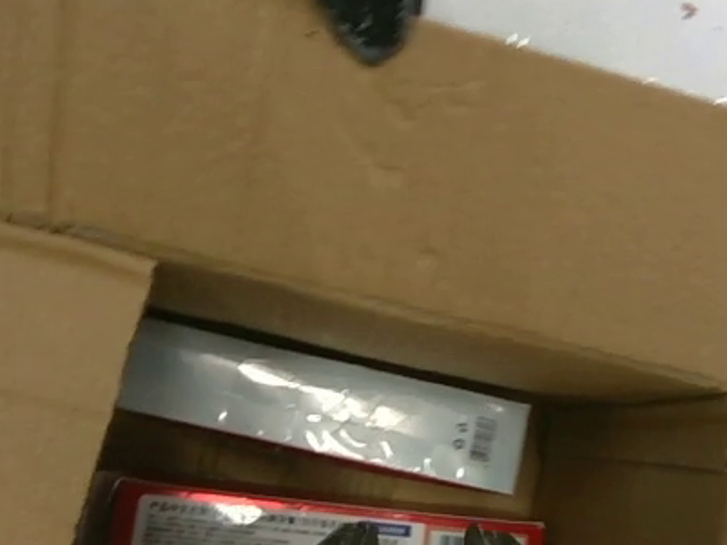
[request] Tell me the distance from the camera to pixel column 205, row 53. Use a full sentence.
[reply] Along the camera's viewing axis, pixel column 205, row 53 is 17.2 cm out.
[request] distance from camera to pixel column 405, row 171? Use a full sentence.
[reply] The range from the camera to pixel column 405, row 171 is 17.9 cm.
[request] What's the as-the-crow-flies distance from pixel column 602, row 323 to pixel column 472, row 49? Use a full sentence.
[reply] Between pixel column 602, row 323 and pixel column 472, row 49, the distance is 7.9 cm.
